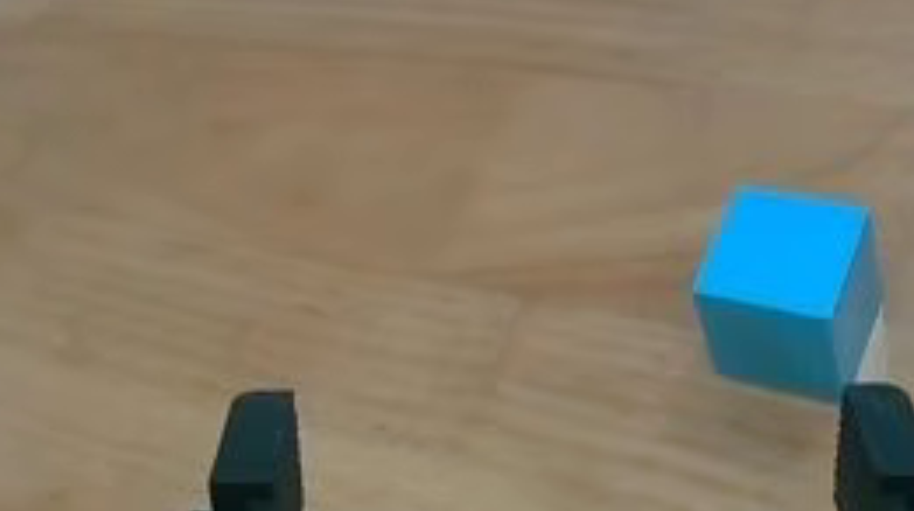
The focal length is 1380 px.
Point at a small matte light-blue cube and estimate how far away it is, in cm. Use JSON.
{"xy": [789, 292], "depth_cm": 27.9}
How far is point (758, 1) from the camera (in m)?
0.392
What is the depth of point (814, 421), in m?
0.290
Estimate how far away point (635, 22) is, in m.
0.400
